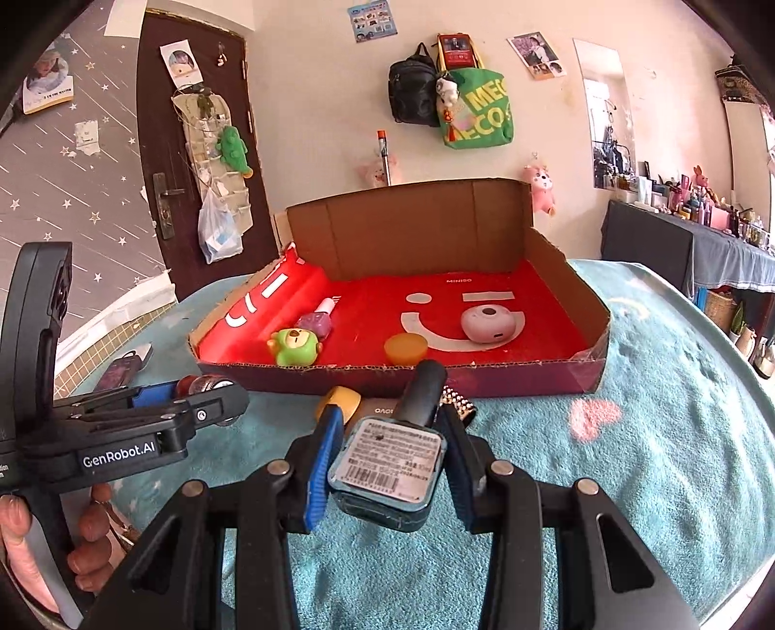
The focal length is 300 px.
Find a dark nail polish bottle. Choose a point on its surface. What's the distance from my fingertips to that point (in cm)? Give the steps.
Where the fingertips would meet: at (391, 418), depth ≈ 12.9 cm
Dark nail polish bottle: at (383, 478), depth ≈ 8.4 cm
Forward = object depth - fingertip depth = 8.4 - 12.9 = -4.5 cm
Right of the fingertips ≈ -0.3 cm
Down from the fingertips ≈ 0.7 cm
Total distance = sqrt(forward^2 + right^2 + down^2) = sqrt((-4.5)^2 + (-0.3)^2 + 0.7^2) = 4.6 cm
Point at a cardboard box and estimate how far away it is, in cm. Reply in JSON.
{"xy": [461, 244], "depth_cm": 39.7}
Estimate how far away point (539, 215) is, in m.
1.250
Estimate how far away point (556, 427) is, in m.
0.173
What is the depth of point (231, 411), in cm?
14.4
